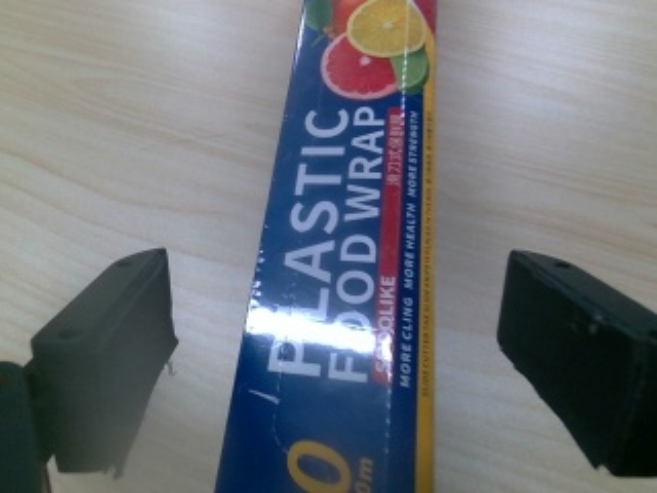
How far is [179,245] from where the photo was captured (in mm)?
181

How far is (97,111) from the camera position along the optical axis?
0.687 feet

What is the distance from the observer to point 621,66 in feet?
0.710

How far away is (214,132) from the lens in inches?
8.00

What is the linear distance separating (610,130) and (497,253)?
81 millimetres

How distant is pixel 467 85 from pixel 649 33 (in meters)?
0.093

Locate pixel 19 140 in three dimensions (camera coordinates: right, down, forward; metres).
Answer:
(-0.149, -0.051, 0.203)

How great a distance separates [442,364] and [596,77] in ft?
0.509

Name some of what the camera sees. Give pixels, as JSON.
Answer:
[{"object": "plastic food wrap box", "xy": [350, 255]}]

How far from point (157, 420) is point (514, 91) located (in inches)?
8.09

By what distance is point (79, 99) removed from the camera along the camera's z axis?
0.213 m

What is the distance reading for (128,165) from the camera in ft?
0.645

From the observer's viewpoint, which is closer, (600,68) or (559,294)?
(559,294)

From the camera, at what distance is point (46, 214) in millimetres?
187

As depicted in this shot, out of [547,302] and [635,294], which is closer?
[547,302]

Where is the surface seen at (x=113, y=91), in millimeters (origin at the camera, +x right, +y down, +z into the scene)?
(-107, -77, 214)

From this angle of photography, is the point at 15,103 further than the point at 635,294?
Yes

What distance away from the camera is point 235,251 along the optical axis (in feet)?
0.589
